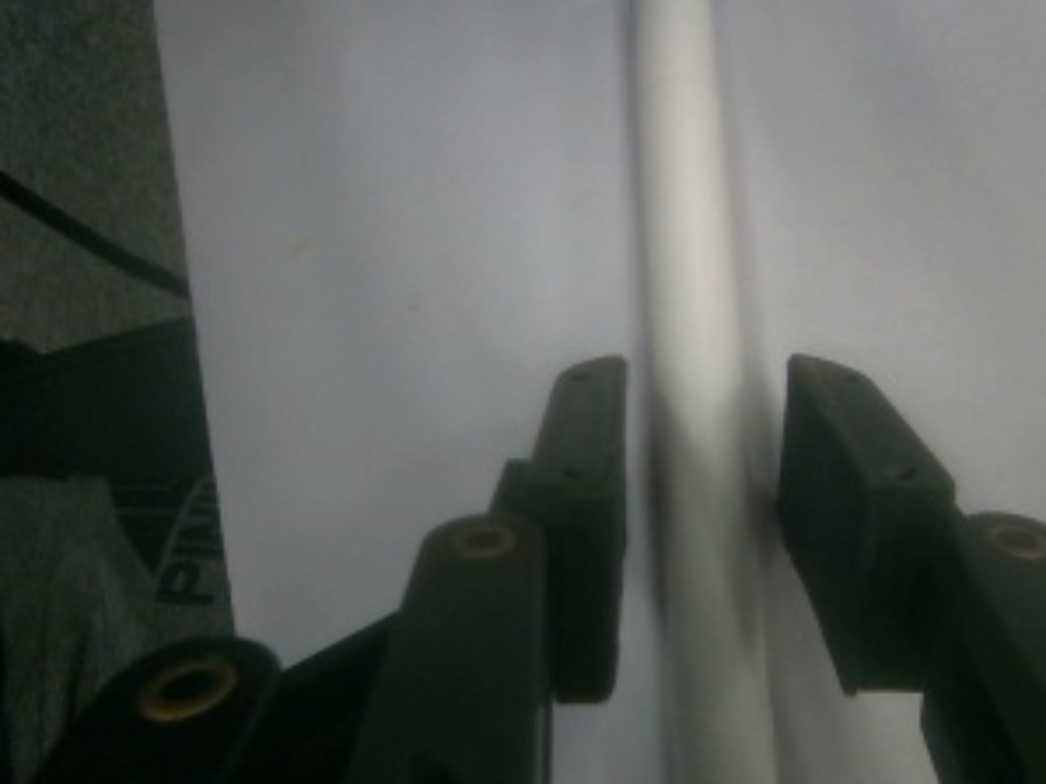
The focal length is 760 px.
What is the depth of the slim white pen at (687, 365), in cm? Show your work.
Physical size: about 1.3 cm
Edge pixels: (653, 369), (740, 361)
Size in pixels = sqrt((740 - 653)^2 + (369 - 361)^2) = 87 px
Distance = focal length * physical size / size in pixels = 760 * 1.3 / 87 = 11.4 cm
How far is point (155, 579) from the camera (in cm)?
19.5
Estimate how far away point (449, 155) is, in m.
0.128
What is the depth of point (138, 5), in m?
0.949
